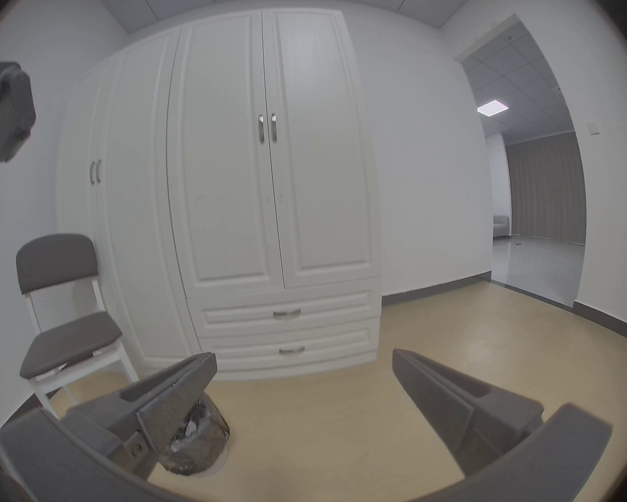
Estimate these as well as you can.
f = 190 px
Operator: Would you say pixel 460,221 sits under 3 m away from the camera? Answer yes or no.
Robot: yes
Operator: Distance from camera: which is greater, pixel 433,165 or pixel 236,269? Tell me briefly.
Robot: Farther: pixel 433,165
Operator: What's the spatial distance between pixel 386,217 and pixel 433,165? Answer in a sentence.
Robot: It comes to 0.61 m.
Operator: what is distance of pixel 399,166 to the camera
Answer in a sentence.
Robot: Its depth is about 1.25 m.
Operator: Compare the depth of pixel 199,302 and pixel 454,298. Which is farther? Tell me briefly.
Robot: Farther: pixel 454,298
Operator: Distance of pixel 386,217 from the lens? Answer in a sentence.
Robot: It's 1.30 m away.
